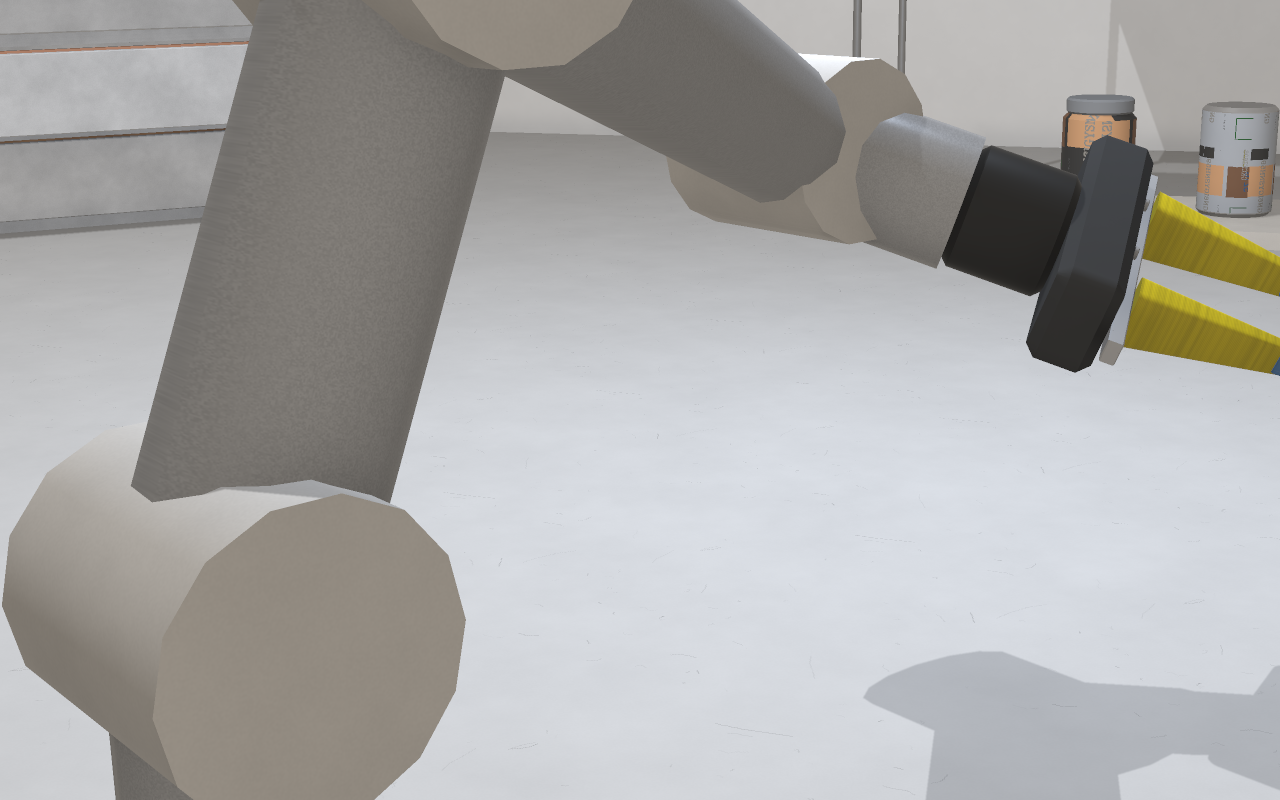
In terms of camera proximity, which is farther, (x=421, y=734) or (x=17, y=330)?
(x=17, y=330)

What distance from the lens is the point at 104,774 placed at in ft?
2.20

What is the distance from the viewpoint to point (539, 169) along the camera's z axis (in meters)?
2.33

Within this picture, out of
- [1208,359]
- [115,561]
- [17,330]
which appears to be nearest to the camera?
[115,561]

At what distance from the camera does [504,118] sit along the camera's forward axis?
276.1cm

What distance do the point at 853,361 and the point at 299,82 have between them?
962mm

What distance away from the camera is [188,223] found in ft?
6.37

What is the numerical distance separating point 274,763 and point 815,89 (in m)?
0.35

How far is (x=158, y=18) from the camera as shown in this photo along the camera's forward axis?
1.90 metres

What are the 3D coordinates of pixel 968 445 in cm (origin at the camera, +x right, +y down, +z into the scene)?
(20.1, 2.8, 107.7)

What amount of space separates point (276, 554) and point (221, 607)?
0.048 feet

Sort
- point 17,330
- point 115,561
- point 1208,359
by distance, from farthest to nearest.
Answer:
point 17,330
point 1208,359
point 115,561

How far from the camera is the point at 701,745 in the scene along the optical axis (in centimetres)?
68.8

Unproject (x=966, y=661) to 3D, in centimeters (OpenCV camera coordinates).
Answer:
(14.1, 11.3, 76.3)

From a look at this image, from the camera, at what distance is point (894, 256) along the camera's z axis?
1.69 metres

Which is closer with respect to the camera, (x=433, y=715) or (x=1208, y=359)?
(x=433, y=715)

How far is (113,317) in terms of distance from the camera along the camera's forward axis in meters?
1.47

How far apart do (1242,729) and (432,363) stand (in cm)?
73.7

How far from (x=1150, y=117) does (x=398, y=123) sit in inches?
87.84

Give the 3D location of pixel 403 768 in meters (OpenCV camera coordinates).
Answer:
(-0.050, 0.078, 0.371)

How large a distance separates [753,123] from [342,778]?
0.905 feet

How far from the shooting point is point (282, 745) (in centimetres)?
35.0
